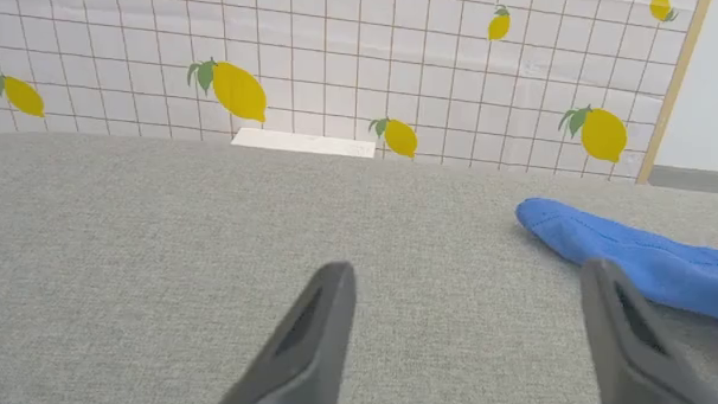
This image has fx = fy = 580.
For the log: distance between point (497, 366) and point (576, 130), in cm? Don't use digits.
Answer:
sixty-seven centimetres
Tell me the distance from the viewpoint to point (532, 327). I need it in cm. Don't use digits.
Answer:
twenty-seven centimetres
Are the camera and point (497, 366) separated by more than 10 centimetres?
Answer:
yep
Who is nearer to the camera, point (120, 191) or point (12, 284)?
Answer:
point (12, 284)
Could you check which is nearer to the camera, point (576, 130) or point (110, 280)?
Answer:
point (110, 280)
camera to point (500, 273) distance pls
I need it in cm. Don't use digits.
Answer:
thirty centimetres
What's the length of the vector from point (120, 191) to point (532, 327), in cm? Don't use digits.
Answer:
twenty-five centimetres
